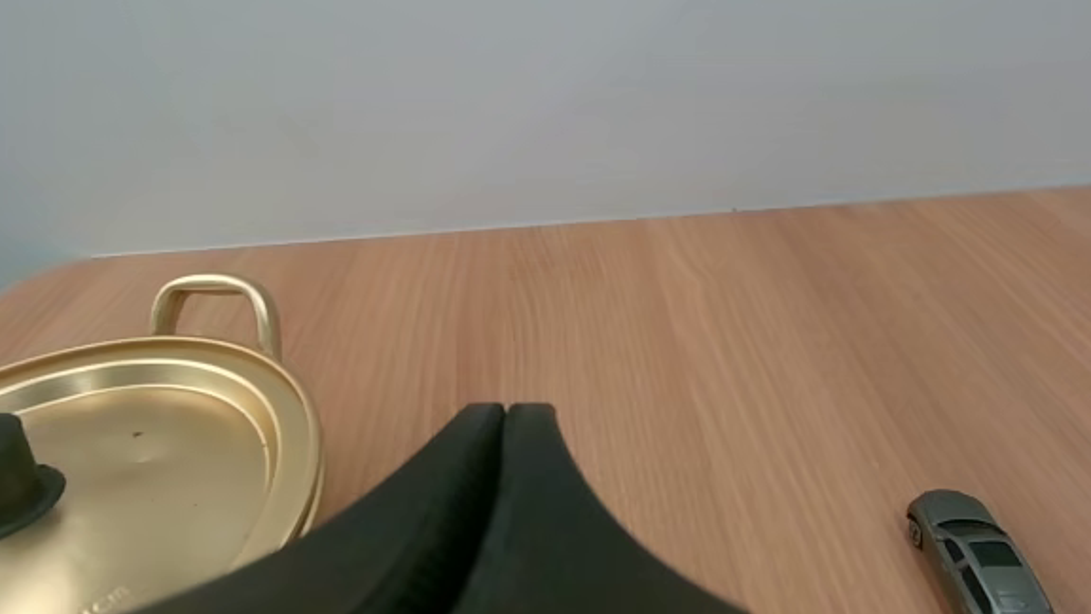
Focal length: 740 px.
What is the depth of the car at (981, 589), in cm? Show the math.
Actual size ≈ 2.7 cm
Opposite edges: (951, 605), (1029, 566)
Size in the image = √((1029 - 951)² + (605 - 566)²) = 87 px
Depth = focal length × actual size / size in the image = 740 × 2.7 / 87 = 23.0 cm
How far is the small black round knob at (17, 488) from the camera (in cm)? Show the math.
Actual size ≈ 3.0 cm
Opposite edges: (17, 417), (17, 529)
Size in the image = 529 - 417 = 112 px
Depth = focal length × actual size / size in the image = 740 × 3.0 / 112 = 19.8 cm
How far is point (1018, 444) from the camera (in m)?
0.30
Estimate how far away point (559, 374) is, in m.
0.36
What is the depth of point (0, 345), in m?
0.41
